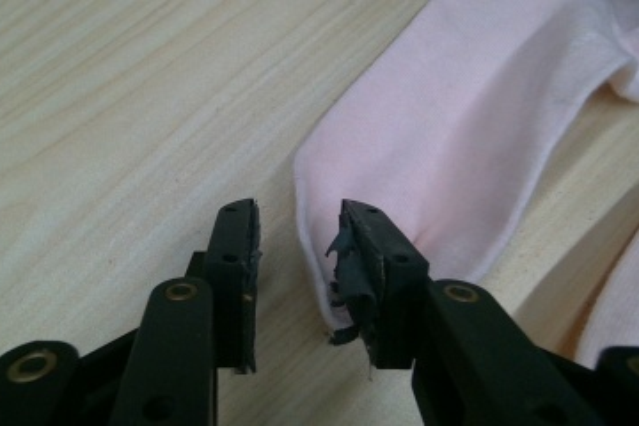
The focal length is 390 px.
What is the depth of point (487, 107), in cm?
13.1
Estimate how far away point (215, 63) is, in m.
0.138
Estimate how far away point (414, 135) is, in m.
0.128
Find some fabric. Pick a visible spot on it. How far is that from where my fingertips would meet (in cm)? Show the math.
Where the fingertips would meet: at (297, 238), depth ≈ 11.4 cm
Fabric: at (430, 146), depth ≈ 12.8 cm
Ahead = object depth - fingertip depth = 12.8 - 11.4 = 1.4 cm
Right of the fingertips ≈ 4.6 cm
Down from the fingertips ≈ -3.0 cm
Straight-line distance = √(ahead² + right² + down²) = √(1.4² + 4.6² + (-3.0)²) = 5.7 cm
